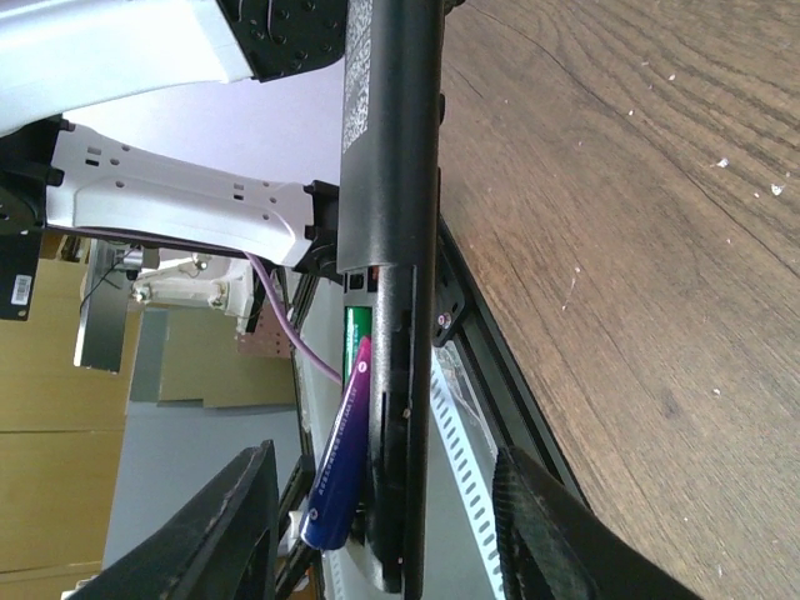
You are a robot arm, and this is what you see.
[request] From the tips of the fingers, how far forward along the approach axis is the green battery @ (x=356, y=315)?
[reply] Along where the gripper points, the separation between its tips and the green battery @ (x=356, y=315) is 2.2 centimetres.
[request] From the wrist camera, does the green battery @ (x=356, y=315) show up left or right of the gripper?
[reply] Compared with the jaws, the green battery @ (x=356, y=315) is off to the left.
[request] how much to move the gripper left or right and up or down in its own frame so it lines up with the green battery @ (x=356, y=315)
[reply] To center the green battery @ (x=356, y=315) on the tool axis, the gripper moves 1.1 centimetres left and 2.4 centimetres up.
